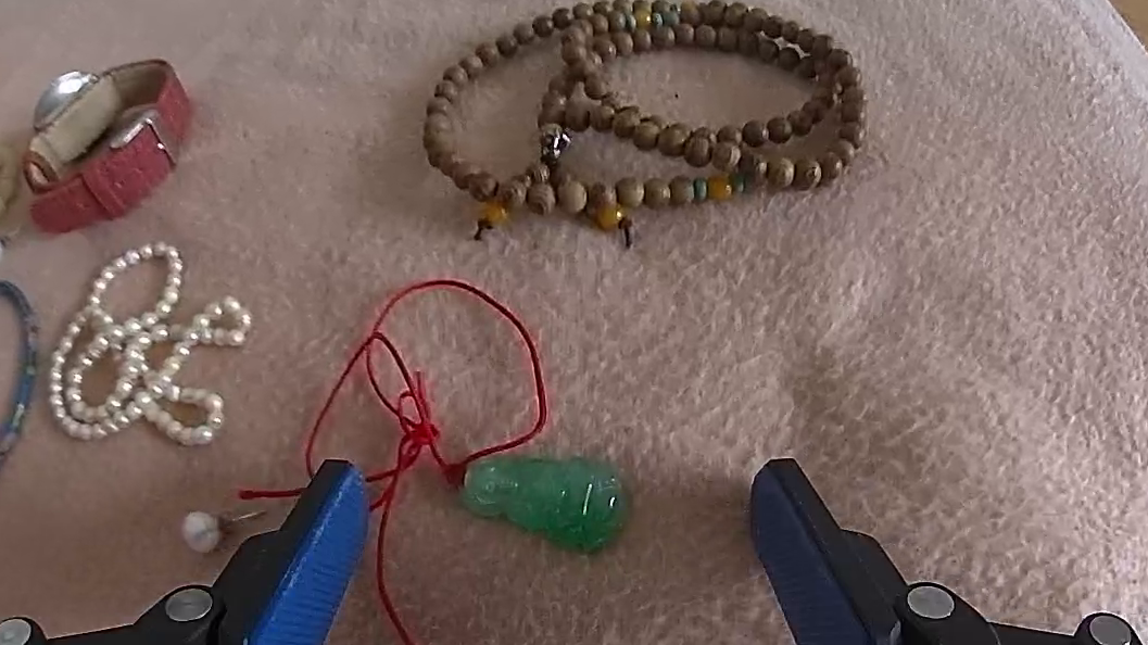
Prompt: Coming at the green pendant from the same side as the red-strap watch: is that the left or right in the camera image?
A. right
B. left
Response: B

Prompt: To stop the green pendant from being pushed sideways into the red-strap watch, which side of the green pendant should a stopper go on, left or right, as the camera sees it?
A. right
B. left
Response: B

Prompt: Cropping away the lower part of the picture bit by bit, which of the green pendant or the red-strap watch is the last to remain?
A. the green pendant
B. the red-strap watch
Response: B

